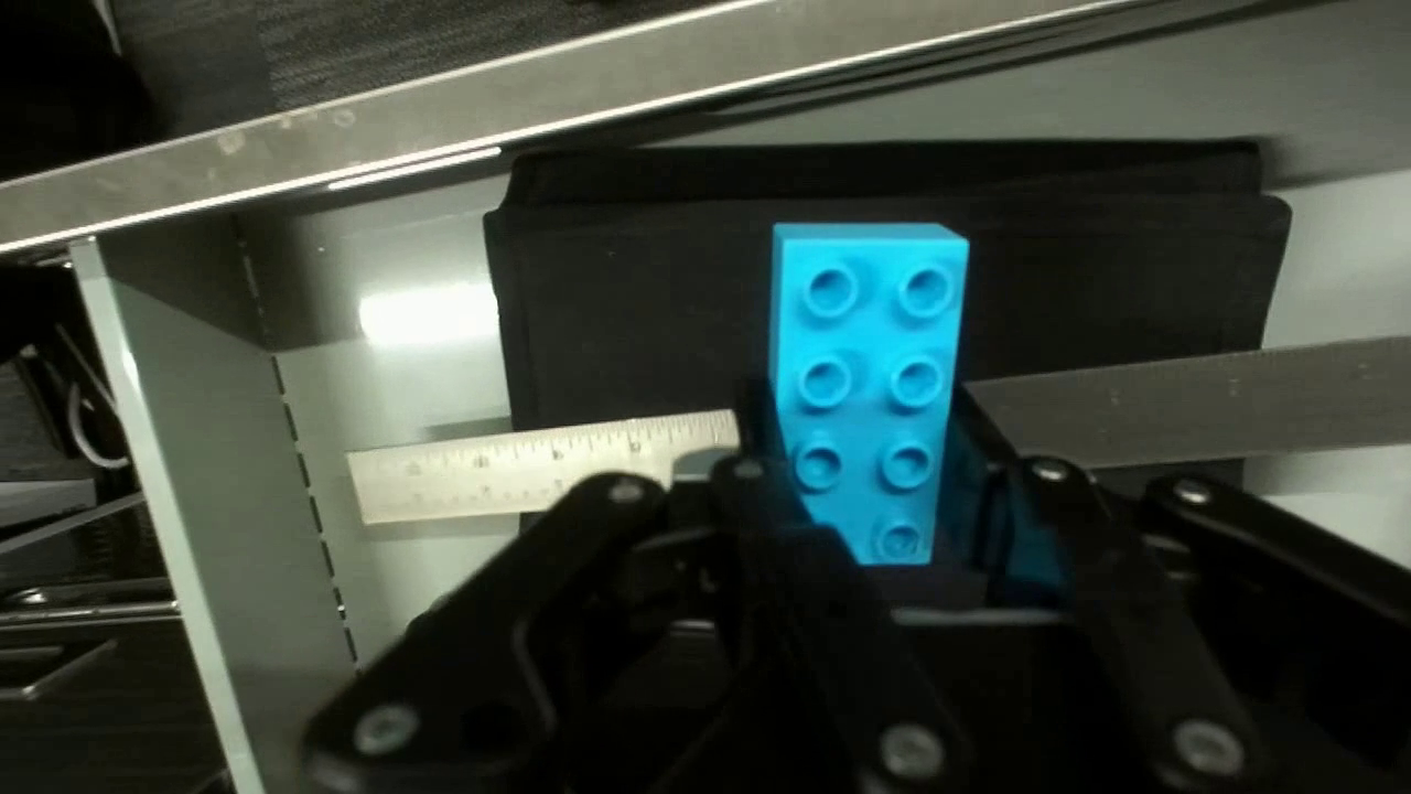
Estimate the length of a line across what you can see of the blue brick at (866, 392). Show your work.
Physical size ≈ 3.5 cm
Opposite edges: (773, 389), (950, 396)
Size in pixels = √((950 − 773)² + (396 − 389)²) = 177 px
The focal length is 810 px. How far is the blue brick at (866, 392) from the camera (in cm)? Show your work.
Distance = focal length × physical size ÷ size in pixels = 810 × 3.5 ÷ 177 = 16.0 cm
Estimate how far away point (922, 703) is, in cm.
7.2
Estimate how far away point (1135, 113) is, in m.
0.236
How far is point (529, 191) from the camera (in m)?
0.255
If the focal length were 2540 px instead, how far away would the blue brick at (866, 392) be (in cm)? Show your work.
Distance = focal length × physical size ÷ size in pixels = 2540 × 3.5 ÷ 177 = 50.2 cm
